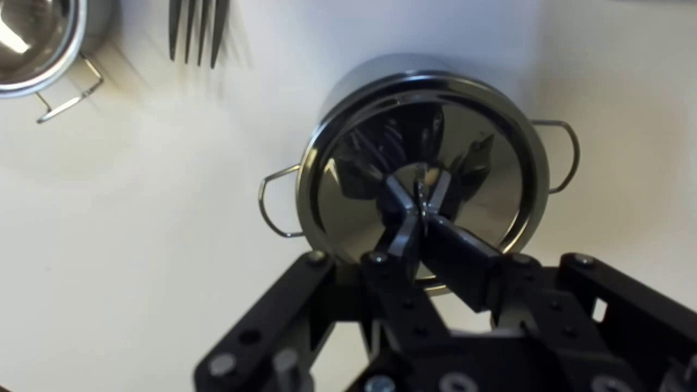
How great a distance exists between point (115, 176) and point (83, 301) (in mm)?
100

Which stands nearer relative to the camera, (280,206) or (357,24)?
(357,24)

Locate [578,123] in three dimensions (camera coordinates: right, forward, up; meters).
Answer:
(0.119, 0.209, 0.039)

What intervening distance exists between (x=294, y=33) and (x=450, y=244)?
123 millimetres

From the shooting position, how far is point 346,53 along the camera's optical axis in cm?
19.4

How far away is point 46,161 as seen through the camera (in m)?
0.22

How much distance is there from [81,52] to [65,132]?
0.149 feet

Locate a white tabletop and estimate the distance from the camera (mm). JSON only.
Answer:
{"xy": [136, 244], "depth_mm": 243}

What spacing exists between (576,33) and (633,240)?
0.428 ft

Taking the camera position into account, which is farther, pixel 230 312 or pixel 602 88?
pixel 230 312

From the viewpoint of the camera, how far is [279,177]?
0.734 ft

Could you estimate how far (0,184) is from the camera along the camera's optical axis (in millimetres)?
226

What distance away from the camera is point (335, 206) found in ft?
0.59

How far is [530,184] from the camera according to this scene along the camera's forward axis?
18.0 cm

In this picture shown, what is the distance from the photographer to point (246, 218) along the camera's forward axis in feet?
0.77

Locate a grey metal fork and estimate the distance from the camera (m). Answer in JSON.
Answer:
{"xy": [205, 16], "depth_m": 0.181}

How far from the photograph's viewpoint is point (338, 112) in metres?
0.16

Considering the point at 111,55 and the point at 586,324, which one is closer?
the point at 586,324

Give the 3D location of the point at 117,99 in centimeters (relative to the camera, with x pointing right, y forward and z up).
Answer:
(-11.8, 20.3, 5.0)
